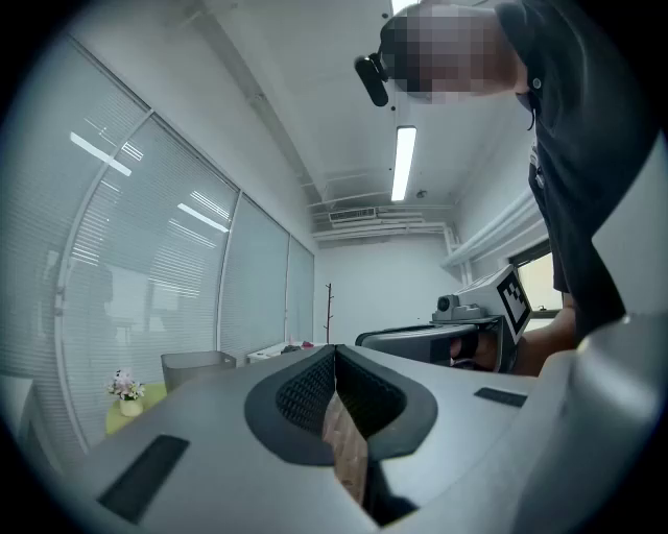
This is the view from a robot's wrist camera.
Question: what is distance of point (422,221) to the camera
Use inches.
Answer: 112.9 in.

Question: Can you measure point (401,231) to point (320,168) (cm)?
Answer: 195.4 cm.

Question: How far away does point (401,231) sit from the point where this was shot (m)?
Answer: 3.047 m.

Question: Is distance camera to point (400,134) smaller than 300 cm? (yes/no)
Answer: Yes.

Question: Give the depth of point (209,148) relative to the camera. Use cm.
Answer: 96.9 cm.

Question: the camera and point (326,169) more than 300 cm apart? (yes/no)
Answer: No.

